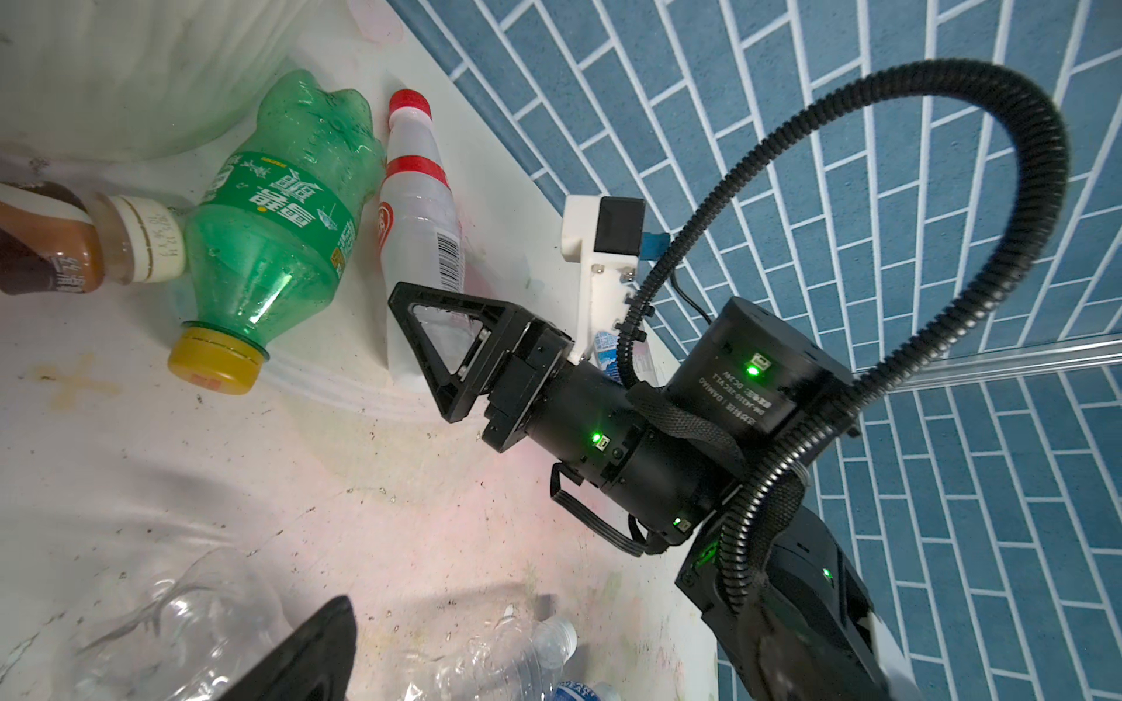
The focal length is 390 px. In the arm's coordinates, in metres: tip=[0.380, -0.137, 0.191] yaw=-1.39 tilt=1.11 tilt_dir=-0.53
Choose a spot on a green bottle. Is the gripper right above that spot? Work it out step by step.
Green bottle: pixel (274, 222)
Where the gripper would land: (259, 558)
Offset right in the picture ≈ -0.037 m (measured parallel to the ground, though from here the point appears right of the landing spot)
Offset up in the picture ≈ 0.133 m
Picture right, in the arm's axes = (cos(yaw), sin(yaw)) = (cos(-1.39), sin(-1.39)) = (0.180, -0.984)
Picture up, in the arm's axes = (-sin(yaw), cos(yaw)) = (0.984, 0.180)
Move = offset right * picture right + offset up * picture up = -0.037 * (0.180, -0.984) + 0.133 * (0.984, 0.180) = (0.124, 0.060) m
Goal = tip + move = (0.380, -0.137) + (0.124, 0.060) = (0.504, -0.077) m
Length of the move = sqrt(0.124^2 + 0.060^2) = 0.138 m
Lined up (within 0.02 m)? 0.138 >= 0.02, so no
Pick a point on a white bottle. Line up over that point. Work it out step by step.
White bottle: pixel (418, 227)
Where the gripper would land: (259, 558)
Offset right in the picture ≈ 0.040 m
Offset up in the picture ≈ 0.182 m
Picture right, in the arm's axes = (cos(yaw), sin(yaw)) = (cos(-1.39), sin(-1.39)) = (0.180, -0.984)
Picture up, in the arm's axes = (-sin(yaw), cos(yaw)) = (0.984, 0.180)
Move = offset right * picture right + offset up * picture up = 0.040 * (0.180, -0.984) + 0.182 * (0.984, 0.180) = (0.186, -0.007) m
Goal = tip + move = (0.380, -0.137) + (0.186, -0.007) = (0.566, -0.144) m
Length of the move = sqrt(0.186^2 + (-0.007)^2) = 0.186 m
Lined up already (within 0.02 m)? 0.186 >= 0.02, so no
